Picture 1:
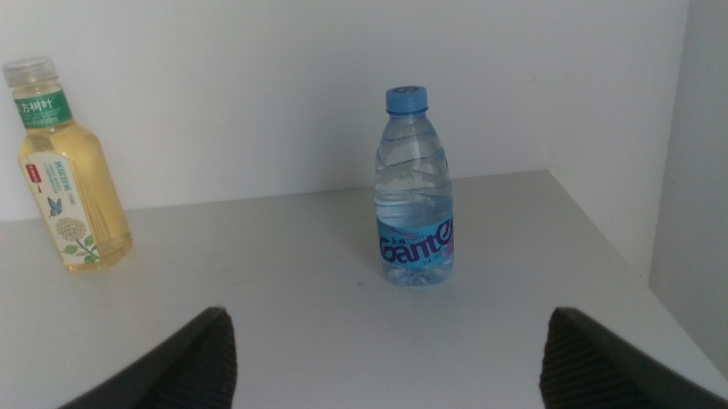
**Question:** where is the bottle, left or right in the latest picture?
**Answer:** left

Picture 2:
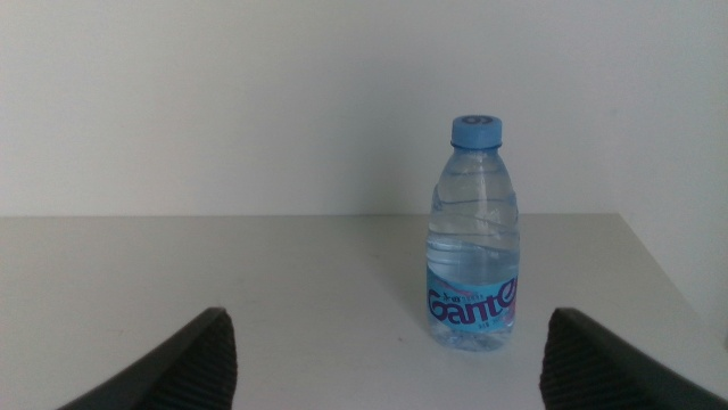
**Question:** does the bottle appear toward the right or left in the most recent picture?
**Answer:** right

